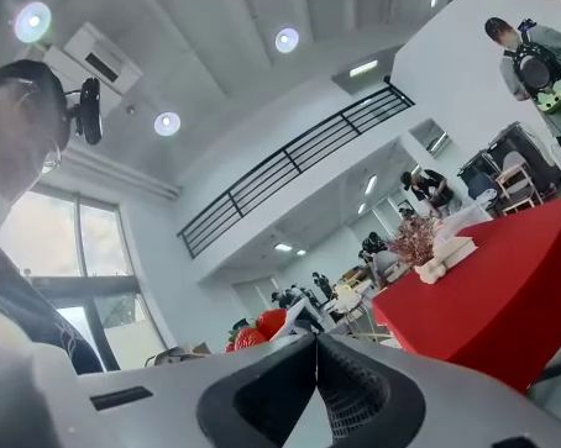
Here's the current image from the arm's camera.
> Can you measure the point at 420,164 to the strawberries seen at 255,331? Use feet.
13.2 feet
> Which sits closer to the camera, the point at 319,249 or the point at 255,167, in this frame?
The point at 255,167
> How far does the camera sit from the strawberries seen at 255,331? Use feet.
0.6 feet
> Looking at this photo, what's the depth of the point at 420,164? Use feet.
9.5 feet
